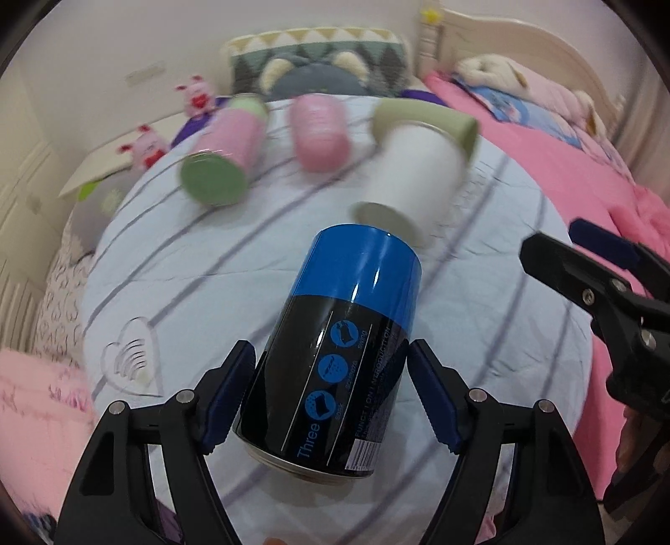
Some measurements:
the spot at pixel (296, 340) distance to camera:
9 cm
the spot at pixel (363, 463) depth from viewpoint:
8 cm
closer one (the pale striped quilt at (176, 285), the spot at pixel (453, 105)):
The pale striped quilt at (176, 285)
the spot at pixel (441, 329) camera depth:
16 cm
sensor-to-spot at pixel (431, 122) distance:
19 cm
nearer to lens (the spot at pixel (251, 361) / the spot at pixel (378, 74)):
The spot at pixel (251, 361)
